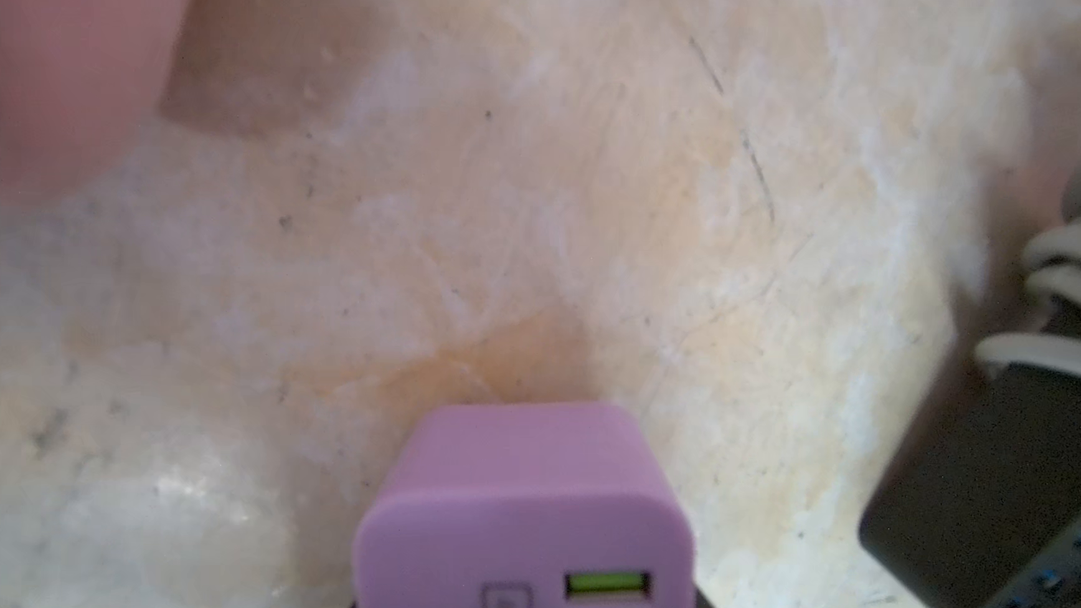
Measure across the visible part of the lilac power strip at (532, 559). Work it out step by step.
Physical size ≈ 4.9 cm
Endpoints: (353, 559), (692, 559)
Size in the image = 692 - 353 = 339 px
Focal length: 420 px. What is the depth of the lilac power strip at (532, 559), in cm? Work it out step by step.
Distance = focal length · physical size / size in the image = 420 · 4.9 / 339 = 6.1 cm
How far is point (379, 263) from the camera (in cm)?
8.9
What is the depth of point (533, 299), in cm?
9.8
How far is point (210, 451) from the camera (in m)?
0.085
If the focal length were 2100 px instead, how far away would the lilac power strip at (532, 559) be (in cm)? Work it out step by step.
Distance = focal length · physical size / size in the image = 2100 · 4.9 / 339 = 30.4 cm
